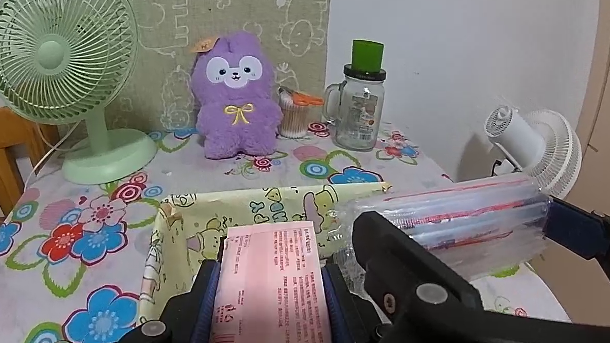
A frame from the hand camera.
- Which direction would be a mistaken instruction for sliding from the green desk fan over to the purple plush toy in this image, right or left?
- left
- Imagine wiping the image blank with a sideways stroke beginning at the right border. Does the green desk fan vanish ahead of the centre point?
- no
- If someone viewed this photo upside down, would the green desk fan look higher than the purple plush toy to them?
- no
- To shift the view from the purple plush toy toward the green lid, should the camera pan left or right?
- right
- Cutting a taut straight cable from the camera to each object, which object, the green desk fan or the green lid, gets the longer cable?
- the green lid
